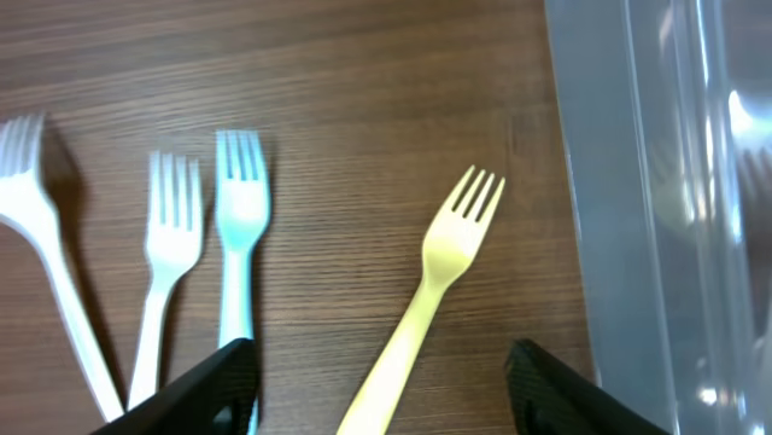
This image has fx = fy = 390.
**Straight-line distance, gripper fingertips to the white fork at (28, 209)? Measure in m.**
0.192

